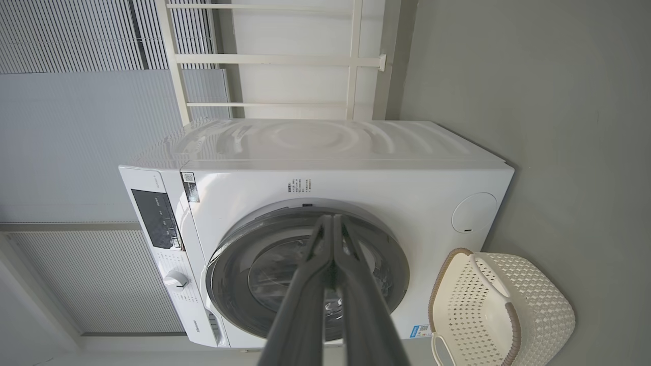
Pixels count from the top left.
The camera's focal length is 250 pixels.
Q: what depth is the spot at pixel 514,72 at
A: about 50.3 cm
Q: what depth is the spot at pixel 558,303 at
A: about 36.7 cm
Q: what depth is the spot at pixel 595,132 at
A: about 35.4 cm
